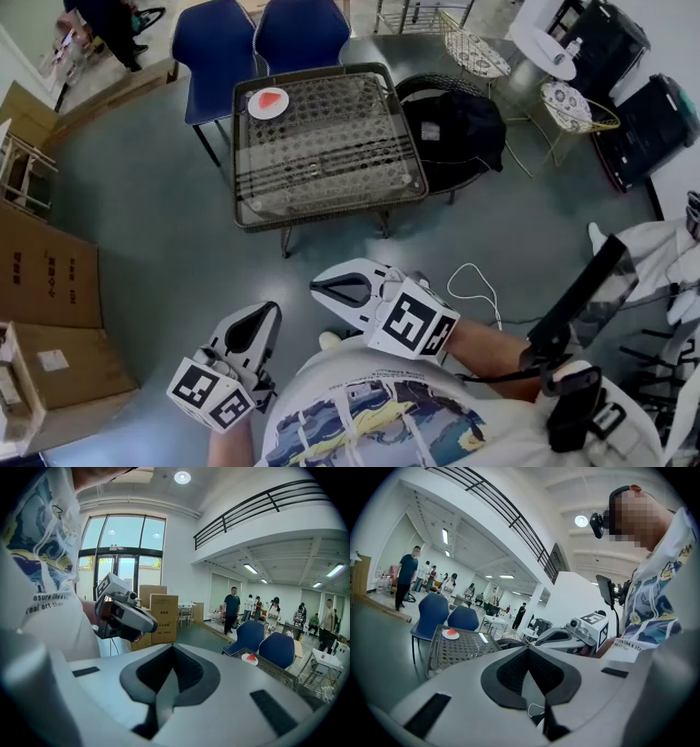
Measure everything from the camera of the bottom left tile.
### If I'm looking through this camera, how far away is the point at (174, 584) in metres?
3.1 m.

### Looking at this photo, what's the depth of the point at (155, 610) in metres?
1.5 m.

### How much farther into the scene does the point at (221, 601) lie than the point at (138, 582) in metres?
1.3 m.

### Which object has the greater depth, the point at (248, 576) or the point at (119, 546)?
The point at (248, 576).

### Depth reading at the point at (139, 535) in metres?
2.4 m.

